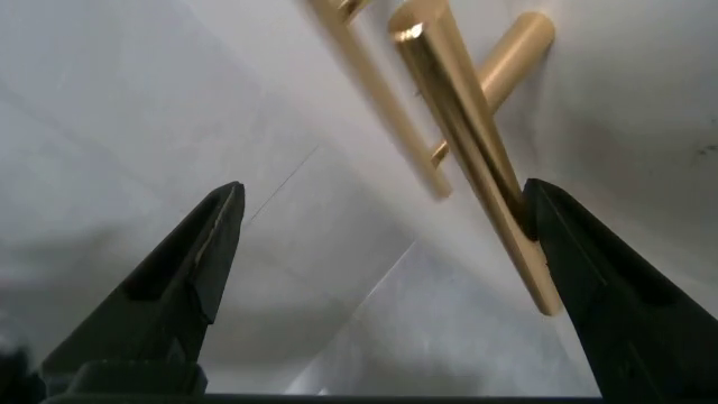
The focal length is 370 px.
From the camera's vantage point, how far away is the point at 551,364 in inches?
24.43

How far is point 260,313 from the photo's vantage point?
0.723 m

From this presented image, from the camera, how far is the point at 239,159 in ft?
1.819

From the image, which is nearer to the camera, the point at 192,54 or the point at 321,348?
the point at 192,54

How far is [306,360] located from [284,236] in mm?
362

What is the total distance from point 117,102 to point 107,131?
39mm

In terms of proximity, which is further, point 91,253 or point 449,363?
point 449,363

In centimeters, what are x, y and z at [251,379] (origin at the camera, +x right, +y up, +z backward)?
(-22.6, -38.4, -78.8)

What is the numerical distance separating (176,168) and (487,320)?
0.614 metres

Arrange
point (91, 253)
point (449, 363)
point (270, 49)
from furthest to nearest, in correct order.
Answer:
point (449, 363) → point (91, 253) → point (270, 49)

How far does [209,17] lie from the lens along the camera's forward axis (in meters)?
0.416

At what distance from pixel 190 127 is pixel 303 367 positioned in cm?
62.0

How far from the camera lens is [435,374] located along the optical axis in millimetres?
718

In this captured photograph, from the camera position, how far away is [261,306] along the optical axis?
71.7cm

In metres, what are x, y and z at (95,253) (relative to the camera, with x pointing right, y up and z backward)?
(-0.367, -0.071, -0.512)

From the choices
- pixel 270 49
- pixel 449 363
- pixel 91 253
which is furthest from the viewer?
pixel 449 363

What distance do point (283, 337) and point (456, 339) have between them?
360 mm

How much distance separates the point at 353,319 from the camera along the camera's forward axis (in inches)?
34.47

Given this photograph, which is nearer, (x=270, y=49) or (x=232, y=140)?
(x=270, y=49)

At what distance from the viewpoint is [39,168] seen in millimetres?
434

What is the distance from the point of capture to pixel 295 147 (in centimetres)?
58.9

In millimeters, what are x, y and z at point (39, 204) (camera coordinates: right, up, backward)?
(-393, -3, -451)

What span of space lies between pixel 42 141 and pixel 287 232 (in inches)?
14.37
